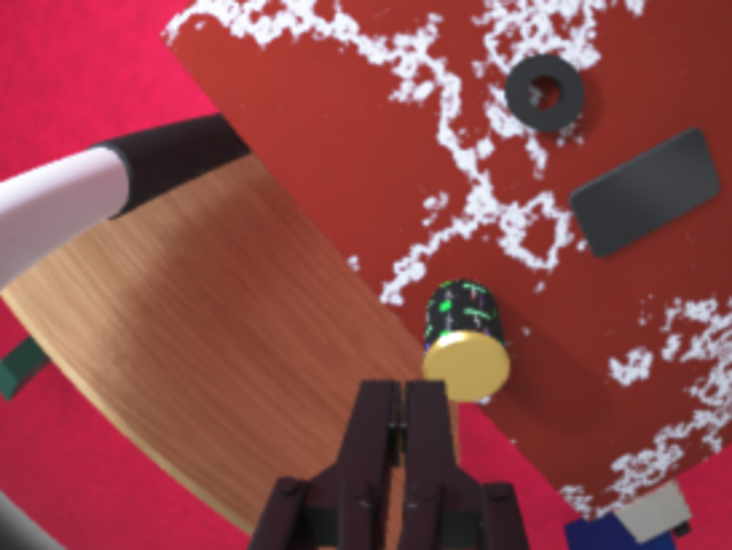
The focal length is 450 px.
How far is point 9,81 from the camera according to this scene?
1257 mm

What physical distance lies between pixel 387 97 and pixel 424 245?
5.80 inches

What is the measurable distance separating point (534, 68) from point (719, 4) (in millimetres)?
219

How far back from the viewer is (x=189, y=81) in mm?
1180

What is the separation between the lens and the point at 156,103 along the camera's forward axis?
122.0 cm

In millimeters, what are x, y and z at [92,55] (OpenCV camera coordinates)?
(-914, -702, 1180)

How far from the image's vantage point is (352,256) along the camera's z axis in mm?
460

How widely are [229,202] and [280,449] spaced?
0.47 meters

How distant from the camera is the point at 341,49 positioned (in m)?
0.38

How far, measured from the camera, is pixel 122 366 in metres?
0.46

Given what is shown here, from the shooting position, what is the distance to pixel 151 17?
1.11 metres

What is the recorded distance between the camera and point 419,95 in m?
0.38

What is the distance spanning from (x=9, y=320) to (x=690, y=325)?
2513 millimetres

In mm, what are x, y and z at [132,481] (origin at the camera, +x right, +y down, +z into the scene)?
(-1292, 1090, 2065)
